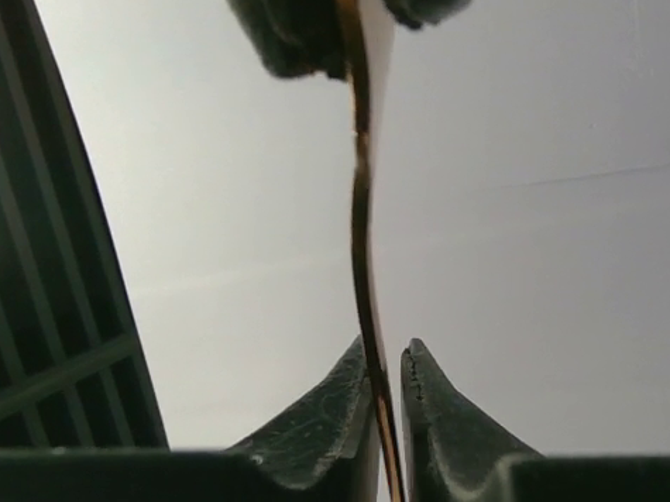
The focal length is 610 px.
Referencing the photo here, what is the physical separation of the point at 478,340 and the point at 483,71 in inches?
10.24

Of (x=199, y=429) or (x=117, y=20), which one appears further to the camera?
(x=199, y=429)

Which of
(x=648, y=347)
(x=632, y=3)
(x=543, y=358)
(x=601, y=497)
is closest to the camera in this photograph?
(x=601, y=497)

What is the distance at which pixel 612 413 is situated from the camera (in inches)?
22.19

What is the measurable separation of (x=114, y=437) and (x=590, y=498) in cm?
411.1

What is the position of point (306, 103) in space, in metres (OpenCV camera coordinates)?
(-0.026, -0.145, 0.615)

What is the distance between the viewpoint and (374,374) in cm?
12.2

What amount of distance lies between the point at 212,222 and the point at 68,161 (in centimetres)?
325.8

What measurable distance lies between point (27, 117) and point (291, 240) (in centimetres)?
336.0

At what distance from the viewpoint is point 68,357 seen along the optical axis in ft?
11.74

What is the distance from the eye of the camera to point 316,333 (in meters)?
0.66

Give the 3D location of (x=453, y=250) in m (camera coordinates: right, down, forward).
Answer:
(0.118, -0.001, 0.595)

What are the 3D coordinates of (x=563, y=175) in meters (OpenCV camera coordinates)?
(0.210, -0.069, 0.541)

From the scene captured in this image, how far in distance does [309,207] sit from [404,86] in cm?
15.5

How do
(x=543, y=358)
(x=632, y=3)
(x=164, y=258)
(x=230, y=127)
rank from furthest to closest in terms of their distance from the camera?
(x=164, y=258) → (x=230, y=127) → (x=543, y=358) → (x=632, y=3)

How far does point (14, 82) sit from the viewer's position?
11.428ft

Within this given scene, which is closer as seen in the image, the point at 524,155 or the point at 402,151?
the point at 524,155

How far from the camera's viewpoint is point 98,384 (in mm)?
3691

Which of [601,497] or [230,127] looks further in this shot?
[230,127]

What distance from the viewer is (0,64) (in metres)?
3.44

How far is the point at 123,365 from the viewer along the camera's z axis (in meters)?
3.80

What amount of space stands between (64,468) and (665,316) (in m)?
0.59

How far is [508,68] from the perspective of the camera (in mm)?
542
